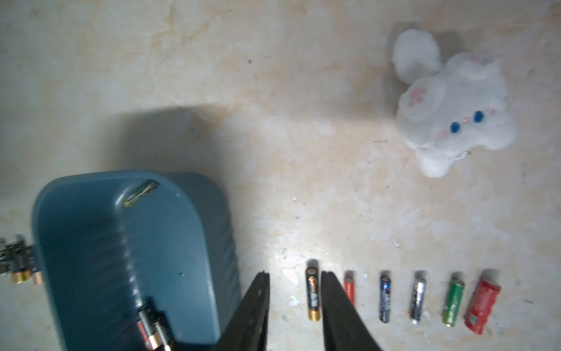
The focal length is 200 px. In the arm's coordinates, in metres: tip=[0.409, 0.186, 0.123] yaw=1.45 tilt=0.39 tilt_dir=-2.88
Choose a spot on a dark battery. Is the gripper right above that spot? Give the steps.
Dark battery: at (384, 279)
Going straight down, the gripper lands at: (306, 214)
Error right in the picture: about 0.077 m
Error up in the picture: about -0.057 m
Picture right, in the arm's axes = (cos(yaw), sin(yaw)) = (cos(1.45), sin(1.45)) = (0.121, 0.993)
Picture up, in the arm's axes = (-sin(yaw), cos(yaw)) = (-0.993, 0.121)
Move = error right * picture right + error up * picture up = 0.077 * (0.121, 0.993) + (-0.057) * (-0.993, 0.121) = (0.066, 0.070) m
New position = tip + move = (0.409, 0.186) + (0.066, 0.070) = (0.475, 0.256) m
Distance to move = sqrt(0.066^2 + 0.070^2) = 0.096 m
Lined up (within 0.02 m)? 0.096 >= 0.02, so no
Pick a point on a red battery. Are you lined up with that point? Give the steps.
Red battery: at (488, 290)
Going straight down, the gripper lands at: (306, 214)
Error right in the picture: about 0.164 m
Error up in the picture: about -0.056 m
Picture right, in the arm's axes = (cos(yaw), sin(yaw)) = (cos(1.45), sin(1.45)) = (0.121, 0.993)
Picture up, in the arm's axes = (-sin(yaw), cos(yaw)) = (-0.993, 0.121)
Move = error right * picture right + error up * picture up = 0.164 * (0.121, 0.993) + (-0.056) * (-0.993, 0.121) = (0.075, 0.156) m
New position = tip + move = (0.409, 0.186) + (0.075, 0.156) = (0.484, 0.342) m
Distance to move = sqrt(0.075^2 + 0.156^2) = 0.173 m
Lined up (within 0.02 m)? 0.173 >= 0.02, so no
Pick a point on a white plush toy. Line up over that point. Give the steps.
White plush toy: at (453, 115)
Going straight down, the gripper lands at: (306, 214)
Error right in the picture: about 0.103 m
Error up in the picture: about 0.084 m
Picture right, in the arm's axes = (cos(yaw), sin(yaw)) = (cos(1.45), sin(1.45)) = (0.121, 0.993)
Picture up, in the arm's axes = (-sin(yaw), cos(yaw)) = (-0.993, 0.121)
Move = error right * picture right + error up * picture up = 0.103 * (0.121, 0.993) + 0.084 * (-0.993, 0.121) = (-0.071, 0.112) m
New position = tip + move = (0.409, 0.186) + (-0.071, 0.112) = (0.338, 0.298) m
Distance to move = sqrt((-0.071)^2 + 0.112^2) = 0.133 m
Lined up before moving (within 0.02 m)? 0.133 >= 0.02, so no
